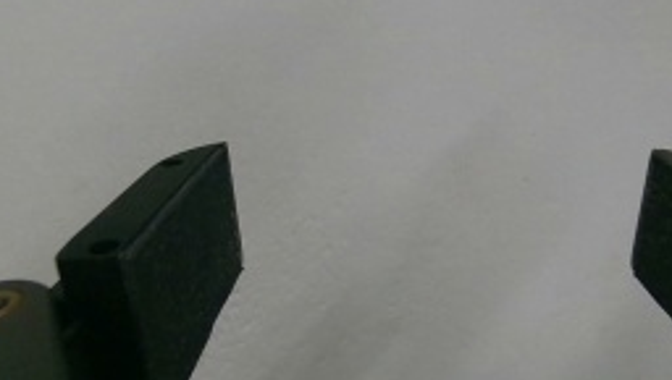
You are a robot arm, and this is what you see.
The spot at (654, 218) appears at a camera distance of 0.09m.
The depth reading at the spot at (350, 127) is 0.18m.
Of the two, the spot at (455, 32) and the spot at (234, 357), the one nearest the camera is the spot at (234, 357).
